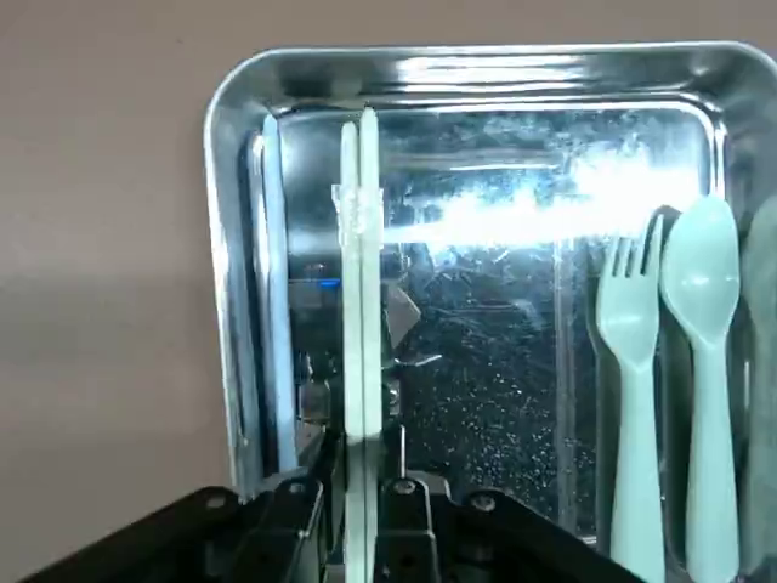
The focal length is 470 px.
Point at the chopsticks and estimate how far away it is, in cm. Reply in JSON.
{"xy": [361, 279], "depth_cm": 15.8}
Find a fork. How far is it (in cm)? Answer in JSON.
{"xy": [630, 389], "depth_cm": 18.3}
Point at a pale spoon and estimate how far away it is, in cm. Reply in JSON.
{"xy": [703, 366], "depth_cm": 18.4}
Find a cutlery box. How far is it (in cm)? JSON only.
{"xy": [225, 182], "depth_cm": 16.2}
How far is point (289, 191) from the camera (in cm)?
17.2
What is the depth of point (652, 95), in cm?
18.0
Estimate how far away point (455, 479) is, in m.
0.183
